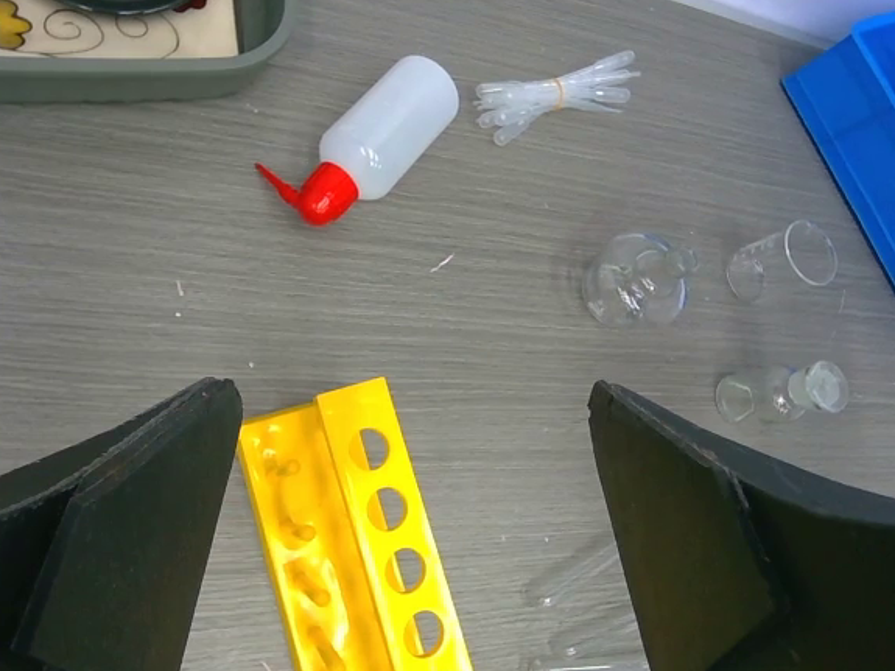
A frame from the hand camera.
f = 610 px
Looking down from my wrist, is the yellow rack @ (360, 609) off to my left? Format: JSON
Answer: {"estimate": true}
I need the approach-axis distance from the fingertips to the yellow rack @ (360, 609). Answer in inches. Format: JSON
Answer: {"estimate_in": 0.3}
